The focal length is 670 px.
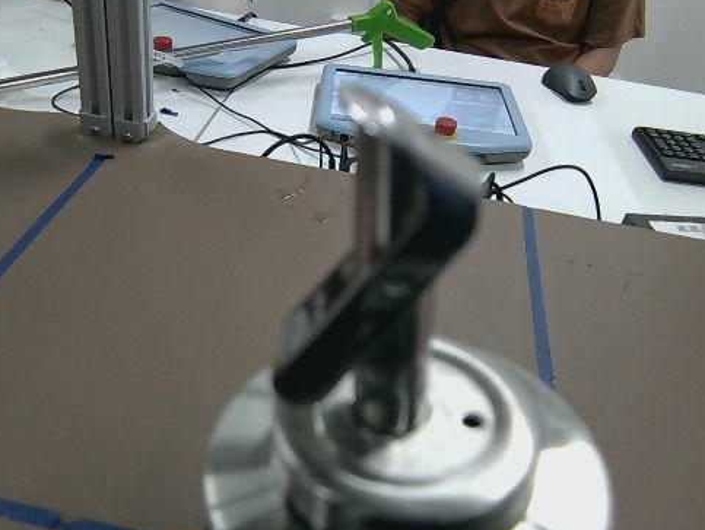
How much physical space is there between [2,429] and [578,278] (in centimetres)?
44.4

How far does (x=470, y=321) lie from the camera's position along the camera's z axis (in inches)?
20.21

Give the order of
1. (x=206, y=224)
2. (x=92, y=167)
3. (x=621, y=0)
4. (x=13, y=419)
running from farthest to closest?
(x=621, y=0)
(x=92, y=167)
(x=206, y=224)
(x=13, y=419)

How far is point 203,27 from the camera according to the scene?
1.120 metres

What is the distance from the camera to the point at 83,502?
1.160 feet

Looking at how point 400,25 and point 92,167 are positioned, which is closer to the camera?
point 92,167

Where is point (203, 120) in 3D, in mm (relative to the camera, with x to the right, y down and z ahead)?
(-206, -200, 918)

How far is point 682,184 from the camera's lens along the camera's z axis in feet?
3.139

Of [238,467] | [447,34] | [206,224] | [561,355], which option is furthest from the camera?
[447,34]

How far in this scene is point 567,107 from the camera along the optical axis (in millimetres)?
1119

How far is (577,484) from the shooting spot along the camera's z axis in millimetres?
179

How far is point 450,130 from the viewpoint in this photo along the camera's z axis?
0.894 m

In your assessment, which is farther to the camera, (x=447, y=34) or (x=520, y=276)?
(x=447, y=34)

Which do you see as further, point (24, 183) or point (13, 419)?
point (24, 183)

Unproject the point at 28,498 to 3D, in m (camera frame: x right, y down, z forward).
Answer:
(-0.169, 0.122, 0.350)

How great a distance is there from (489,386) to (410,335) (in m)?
0.042

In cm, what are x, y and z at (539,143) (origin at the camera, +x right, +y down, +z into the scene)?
(27.3, -17.8, 99.6)

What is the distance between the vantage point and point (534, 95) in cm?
114.0

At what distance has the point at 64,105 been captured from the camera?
875 mm

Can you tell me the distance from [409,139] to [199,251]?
41.3 centimetres

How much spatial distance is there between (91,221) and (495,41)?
115.8 centimetres

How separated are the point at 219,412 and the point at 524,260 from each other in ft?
0.984
